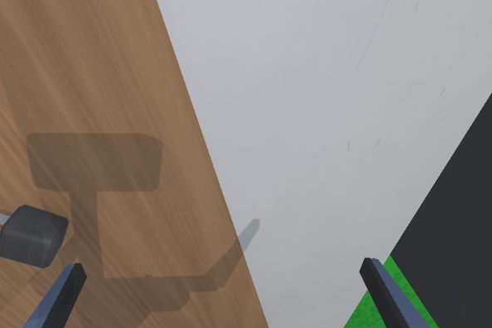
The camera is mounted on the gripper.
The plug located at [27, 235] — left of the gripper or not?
yes
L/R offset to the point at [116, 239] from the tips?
left: 2.9 inches
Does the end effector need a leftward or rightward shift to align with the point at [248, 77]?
right
